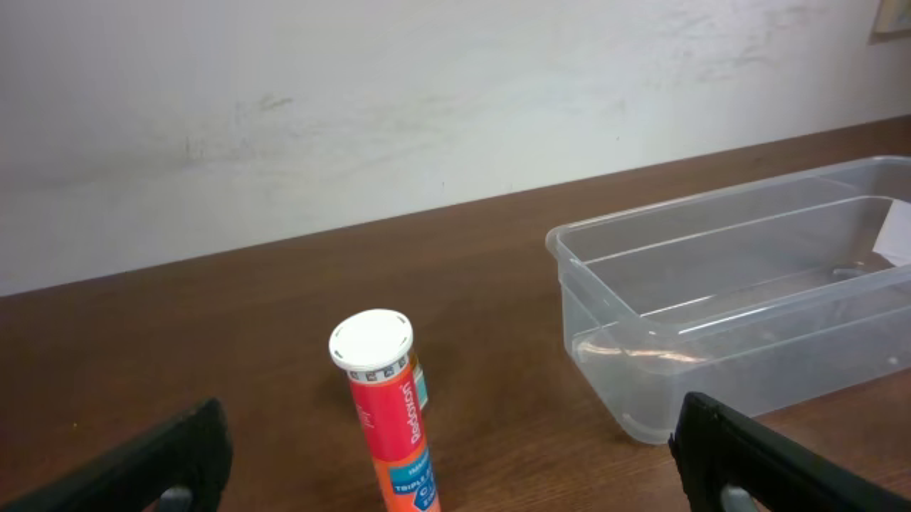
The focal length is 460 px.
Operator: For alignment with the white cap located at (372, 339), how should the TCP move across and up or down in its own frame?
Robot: 3.3 cm left, then 3.8 cm down.
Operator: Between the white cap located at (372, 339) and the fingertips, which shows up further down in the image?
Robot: The fingertips.
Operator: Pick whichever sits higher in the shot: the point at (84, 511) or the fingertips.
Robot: The fingertips.
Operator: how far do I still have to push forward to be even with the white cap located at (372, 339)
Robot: 8.0 cm.
